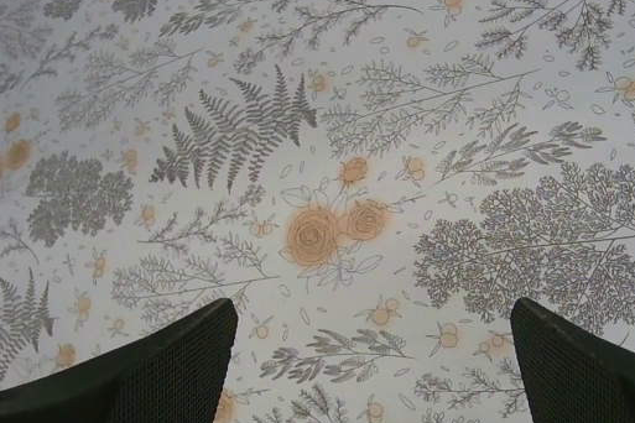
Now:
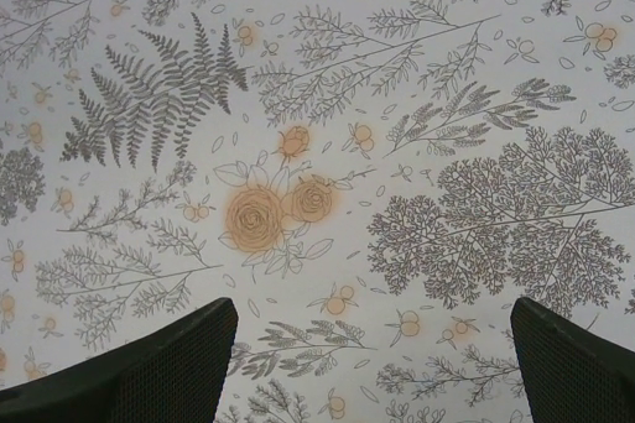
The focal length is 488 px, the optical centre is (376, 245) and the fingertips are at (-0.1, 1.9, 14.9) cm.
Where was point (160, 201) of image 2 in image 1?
[230, 219]
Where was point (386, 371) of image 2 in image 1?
[424, 380]
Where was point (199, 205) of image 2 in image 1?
[265, 223]
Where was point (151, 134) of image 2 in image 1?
[229, 161]
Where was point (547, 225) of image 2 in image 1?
[580, 249]
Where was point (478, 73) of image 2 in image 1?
[519, 116]
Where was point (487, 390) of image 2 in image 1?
[520, 402]
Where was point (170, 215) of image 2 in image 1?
[237, 231]
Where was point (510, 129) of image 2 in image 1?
[547, 164]
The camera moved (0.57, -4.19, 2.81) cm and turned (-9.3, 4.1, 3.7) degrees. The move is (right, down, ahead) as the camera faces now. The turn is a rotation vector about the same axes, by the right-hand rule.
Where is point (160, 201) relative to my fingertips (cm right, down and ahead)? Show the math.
Same point in image 1: (230, 219)
Lens distortion: small
Without the rotation = (230, 219) rotated by (9.3, -4.1, -3.7) degrees = (183, 148)
Disparity in y = 148 − 201 = -53 px
Pixels from centre = 148 − 245 = -97 px
Depth = (focal length × move down − pixels from centre × move ahead) / disparity = (488 × (-4.19) − (-97) × 2.81) / (-53) = (-2044.72 − (-272.57)) / (-53) = -1772.15 / (-53) = 33.4 cm
Right of the camera = (x − centre x) × depth / focal length = (160 − 376) × 33.4 / 488 = -14.8 cm
Down from the camera = (y − centre y) × depth / focal length = (201 − 245) × 33.4 / 488 = -3.0 cm
From the fingertips = (right, down, depth) − fingertips = (-14.8, -3.0, 33.4) − (-0.1, 1.9, 14.9) = (-14.7, -4.9, 18.5) cm
If I closed now, would that point be between the fingertips? no
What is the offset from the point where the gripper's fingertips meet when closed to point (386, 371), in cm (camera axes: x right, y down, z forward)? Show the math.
Same point in image 1: (424, 380)
Lens distortion: small
Without the rotation = (424, 380) rotated by (9.3, -4.1, -3.7) degrees = (394, 295)
Disparity in y = 295 − 371 = -76 px
Pixels from centre = 295 − 245 = 50 px
Depth = (focal length × move down − pixels from centre × move ahead) / disparity = (488 × (-4.19) − 50 × 2.81) / (-76) = (-2044.72 − 140.5) / (-76) = -2185.22 / (-76) = 28.8 cm
Right of the camera = (x − centre x) × depth / focal length = (386 − 376) × 28.8 / 488 = 0.6 cm
Down from the camera = (y − centre y) × depth / focal length = (371 − 245) × 28.8 / 488 = 7.4 cm
From the fingertips = (right, down, depth) − fingertips = (0.6, 7.4, 28.8) − (-0.1, 1.9, 14.9) = (0.7, 5.5, 13.9) cm
If I closed now, would that point be between the fingertips? no
